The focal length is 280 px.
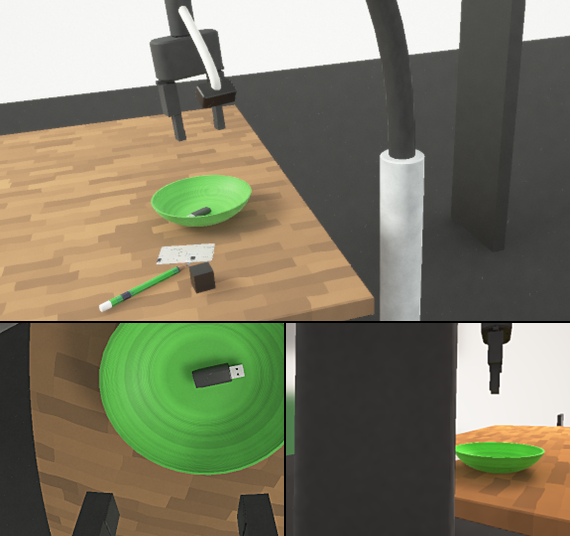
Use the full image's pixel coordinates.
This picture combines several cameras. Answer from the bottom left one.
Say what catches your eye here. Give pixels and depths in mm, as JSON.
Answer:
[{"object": "bowl", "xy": [212, 414], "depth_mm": 268}, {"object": "plug", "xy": [217, 374], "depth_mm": 232}]

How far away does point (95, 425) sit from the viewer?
31.4 centimetres

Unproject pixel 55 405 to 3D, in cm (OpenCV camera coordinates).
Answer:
(-10.0, -2.5, 31.1)

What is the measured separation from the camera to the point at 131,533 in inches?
17.22

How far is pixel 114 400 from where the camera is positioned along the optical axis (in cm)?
25.0

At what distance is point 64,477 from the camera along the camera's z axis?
0.386m

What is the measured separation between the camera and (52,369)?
0.930 feet

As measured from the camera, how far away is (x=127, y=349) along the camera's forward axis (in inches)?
8.97

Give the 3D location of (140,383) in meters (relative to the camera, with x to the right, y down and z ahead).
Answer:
(-0.002, -0.043, 0.257)

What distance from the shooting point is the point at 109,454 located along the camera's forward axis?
0.337 metres

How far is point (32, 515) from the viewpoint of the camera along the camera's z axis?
2032mm
